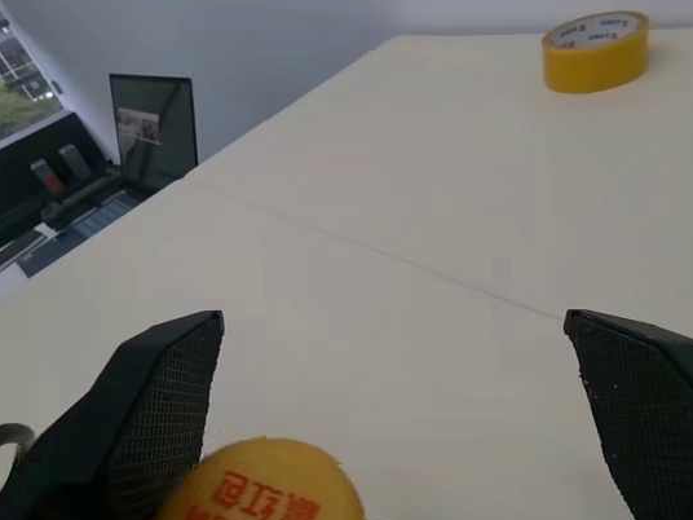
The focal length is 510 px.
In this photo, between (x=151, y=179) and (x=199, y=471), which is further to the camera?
(x=151, y=179)

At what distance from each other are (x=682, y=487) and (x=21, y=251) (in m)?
1.053

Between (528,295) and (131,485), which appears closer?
(131,485)

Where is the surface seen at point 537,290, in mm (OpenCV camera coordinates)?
(113, 18, 303)

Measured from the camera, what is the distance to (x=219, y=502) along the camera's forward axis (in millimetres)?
65

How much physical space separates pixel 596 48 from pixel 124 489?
511 mm

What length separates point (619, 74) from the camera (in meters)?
0.462

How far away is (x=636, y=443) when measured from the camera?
78 mm

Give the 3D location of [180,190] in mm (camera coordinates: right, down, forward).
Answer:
(-200, -83, 615)

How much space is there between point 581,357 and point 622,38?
18.05 inches

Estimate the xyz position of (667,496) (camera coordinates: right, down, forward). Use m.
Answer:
(0.045, 0.033, 0.070)

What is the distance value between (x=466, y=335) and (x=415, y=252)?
0.299 feet

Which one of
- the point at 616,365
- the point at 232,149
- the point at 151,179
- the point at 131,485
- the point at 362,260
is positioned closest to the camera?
the point at 131,485

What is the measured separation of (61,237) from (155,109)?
28.9 centimetres

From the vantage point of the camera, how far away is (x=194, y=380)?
0.279 feet

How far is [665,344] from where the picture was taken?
7.4cm

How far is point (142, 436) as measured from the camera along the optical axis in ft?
0.218

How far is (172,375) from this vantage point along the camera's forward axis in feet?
0.247

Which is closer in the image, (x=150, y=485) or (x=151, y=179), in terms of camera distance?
(x=150, y=485)

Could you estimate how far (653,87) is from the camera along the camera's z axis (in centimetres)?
44.8

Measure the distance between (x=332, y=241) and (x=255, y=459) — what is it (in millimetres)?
346

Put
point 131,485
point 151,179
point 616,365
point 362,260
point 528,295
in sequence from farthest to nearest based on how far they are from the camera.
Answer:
1. point 151,179
2. point 362,260
3. point 528,295
4. point 616,365
5. point 131,485

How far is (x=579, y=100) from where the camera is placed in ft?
1.543
